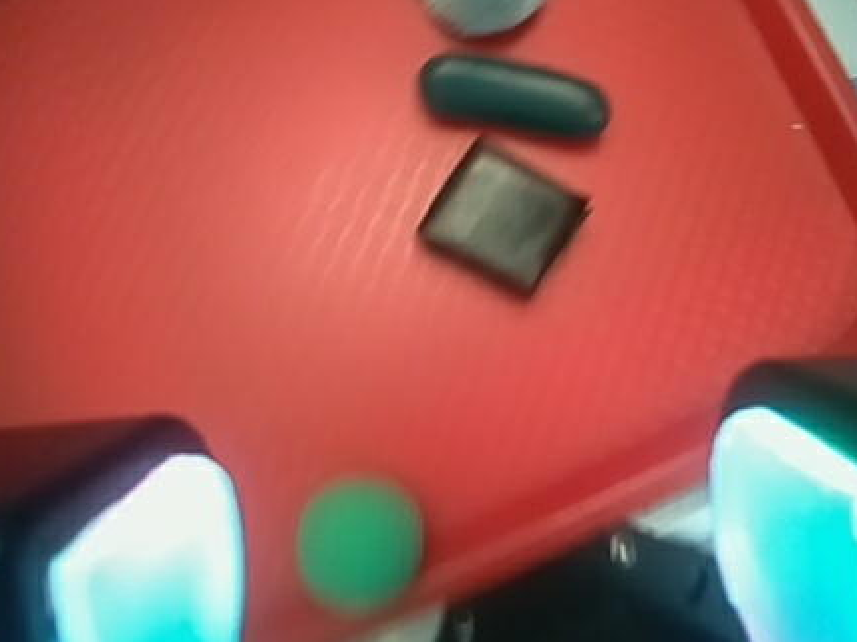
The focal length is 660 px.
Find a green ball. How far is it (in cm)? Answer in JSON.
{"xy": [362, 525], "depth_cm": 20.2}
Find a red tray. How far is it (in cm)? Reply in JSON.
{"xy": [164, 167], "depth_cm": 25.2}
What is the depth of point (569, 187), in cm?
25.7
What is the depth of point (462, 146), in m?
0.259
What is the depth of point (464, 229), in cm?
23.1
